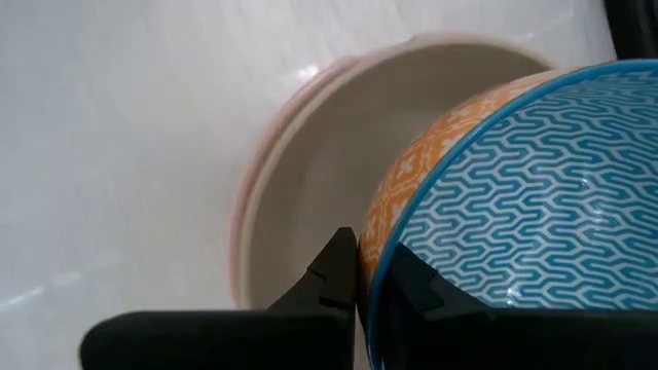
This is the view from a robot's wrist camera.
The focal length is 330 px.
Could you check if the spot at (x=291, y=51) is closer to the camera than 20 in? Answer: yep
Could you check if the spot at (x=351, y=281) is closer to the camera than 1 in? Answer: nope
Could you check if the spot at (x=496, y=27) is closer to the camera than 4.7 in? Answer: nope
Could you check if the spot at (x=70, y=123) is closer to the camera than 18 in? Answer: yep
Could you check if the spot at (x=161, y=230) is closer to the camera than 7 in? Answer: nope
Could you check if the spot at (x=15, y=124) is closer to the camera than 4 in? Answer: nope
